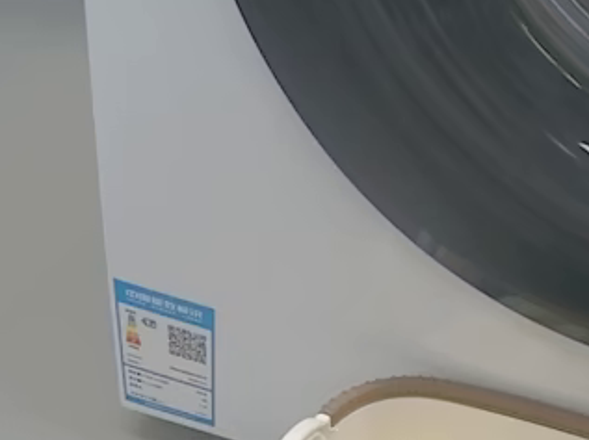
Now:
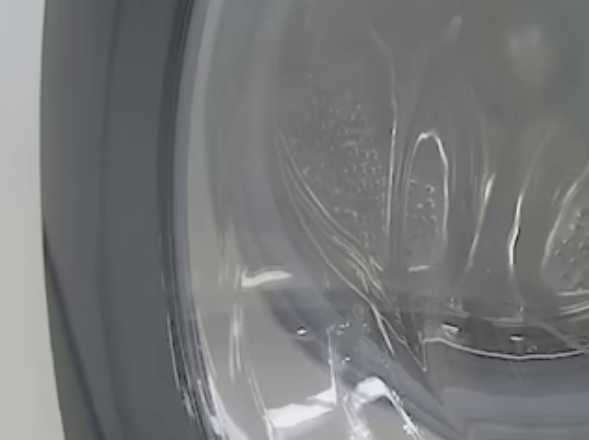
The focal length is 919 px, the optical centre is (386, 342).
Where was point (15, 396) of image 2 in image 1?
[162, 124]
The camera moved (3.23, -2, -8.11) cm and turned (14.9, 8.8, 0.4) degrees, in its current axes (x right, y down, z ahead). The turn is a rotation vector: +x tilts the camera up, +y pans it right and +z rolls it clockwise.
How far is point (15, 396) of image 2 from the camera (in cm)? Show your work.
Match in image 1: (162, 124)
Lens distortion: small
Without the rotation = (162, 124) rotated by (-14.9, -8.8, -0.4) degrees = (13, 365)
Disparity in y = 365 - 396 = -31 px
Pixels from centre = 365 - 342 = 23 px
Depth = (focal length * move down - pixels from centre * move ahead) / disparity = (919 * (-2) - 23 * (-8.11)) / (-31) = (-1838 - (-186.53)) / (-31) = -1651.47 / (-31) = 53.3 cm
